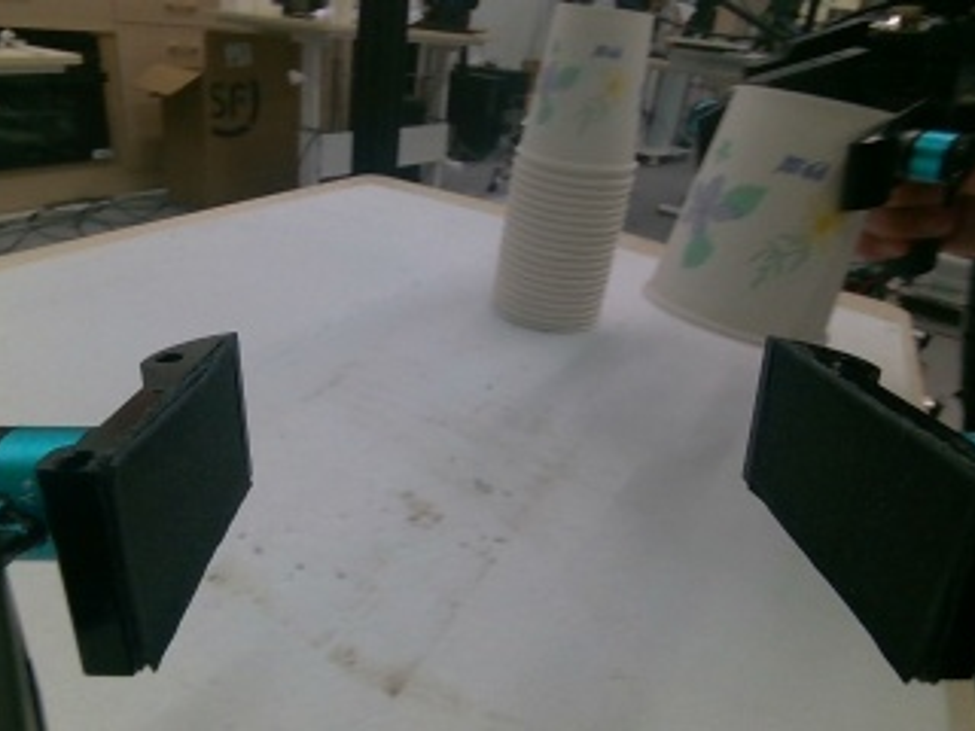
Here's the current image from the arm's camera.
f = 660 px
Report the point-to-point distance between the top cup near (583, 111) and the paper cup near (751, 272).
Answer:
A string stretched from the top cup near (583, 111) to the paper cup near (751, 272) would measure 6.8 in.
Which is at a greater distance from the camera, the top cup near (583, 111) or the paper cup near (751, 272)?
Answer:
In this photo, of the top cup near (583, 111) and the paper cup near (751, 272), the more distant one is the top cup.
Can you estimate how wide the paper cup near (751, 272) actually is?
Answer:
Measured across, the paper cup near (751, 272) comes to 2.2 in.
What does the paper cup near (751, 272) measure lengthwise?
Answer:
In real life, the paper cup near (751, 272) is about 3.1 in long.
